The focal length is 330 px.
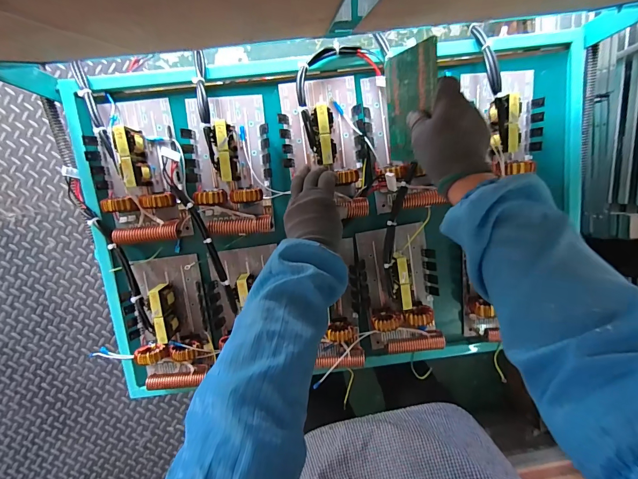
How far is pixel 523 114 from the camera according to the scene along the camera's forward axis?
0.575m

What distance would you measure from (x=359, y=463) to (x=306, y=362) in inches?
11.94

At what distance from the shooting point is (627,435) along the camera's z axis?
0.205m

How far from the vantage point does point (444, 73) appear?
0.559m

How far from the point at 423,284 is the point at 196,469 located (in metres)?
0.482

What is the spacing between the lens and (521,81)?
573 mm

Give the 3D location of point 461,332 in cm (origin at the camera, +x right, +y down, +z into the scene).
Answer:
(27.6, 17.9, 63.6)

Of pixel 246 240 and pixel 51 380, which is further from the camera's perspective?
pixel 51 380

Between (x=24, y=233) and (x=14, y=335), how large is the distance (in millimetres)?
325

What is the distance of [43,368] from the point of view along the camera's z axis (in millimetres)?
1040

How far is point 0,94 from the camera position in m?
0.927

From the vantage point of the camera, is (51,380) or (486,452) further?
(51,380)

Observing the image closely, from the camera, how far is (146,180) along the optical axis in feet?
1.705

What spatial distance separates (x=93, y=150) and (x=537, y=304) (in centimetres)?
63.7

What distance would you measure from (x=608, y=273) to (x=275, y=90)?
503 millimetres

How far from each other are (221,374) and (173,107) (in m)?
0.445

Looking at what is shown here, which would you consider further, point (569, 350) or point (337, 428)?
point (337, 428)

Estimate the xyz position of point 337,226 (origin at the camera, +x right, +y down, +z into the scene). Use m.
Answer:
(0.026, -0.018, 0.457)

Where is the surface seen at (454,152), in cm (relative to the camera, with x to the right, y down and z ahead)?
(15.0, -9.6, 36.3)

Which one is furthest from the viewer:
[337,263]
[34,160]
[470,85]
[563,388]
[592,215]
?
[34,160]

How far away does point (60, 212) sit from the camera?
0.968m

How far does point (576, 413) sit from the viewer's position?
0.784 ft

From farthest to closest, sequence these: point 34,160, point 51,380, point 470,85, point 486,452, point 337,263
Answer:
1. point 51,380
2. point 34,160
3. point 470,85
4. point 486,452
5. point 337,263
